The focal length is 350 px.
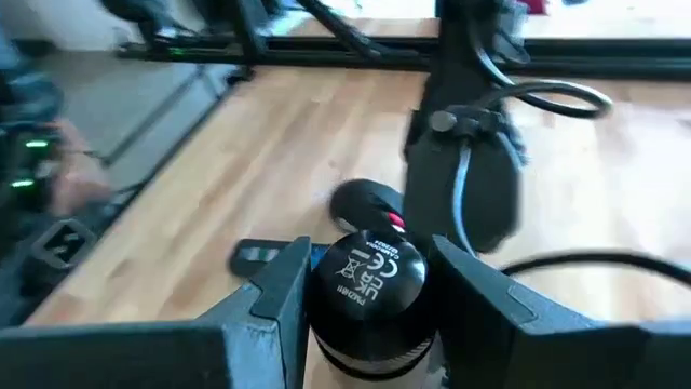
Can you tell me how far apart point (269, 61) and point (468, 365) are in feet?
2.116

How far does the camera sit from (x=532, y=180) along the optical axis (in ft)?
1.174

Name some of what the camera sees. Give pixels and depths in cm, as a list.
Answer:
- mouse [368, 203]: 35.4 cm

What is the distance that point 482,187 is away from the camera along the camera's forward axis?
0.611 ft

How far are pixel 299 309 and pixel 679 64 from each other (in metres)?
0.575

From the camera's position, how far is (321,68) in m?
0.589

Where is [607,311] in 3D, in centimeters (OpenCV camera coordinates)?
(20.5, 9.0, 26.6)

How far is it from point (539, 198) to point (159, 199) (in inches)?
17.37

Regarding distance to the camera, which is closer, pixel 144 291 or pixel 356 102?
pixel 144 291

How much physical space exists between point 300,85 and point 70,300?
41.4 centimetres

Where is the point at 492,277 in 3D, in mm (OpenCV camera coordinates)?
(33, 18, 77)

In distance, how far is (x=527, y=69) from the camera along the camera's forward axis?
0.491 m

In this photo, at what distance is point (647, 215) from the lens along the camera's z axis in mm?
308

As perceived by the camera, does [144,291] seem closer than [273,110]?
Yes

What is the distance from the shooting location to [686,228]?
29.4 cm

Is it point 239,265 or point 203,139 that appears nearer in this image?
point 239,265

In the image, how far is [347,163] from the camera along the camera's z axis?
1.383ft

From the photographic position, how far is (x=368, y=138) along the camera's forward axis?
0.444m
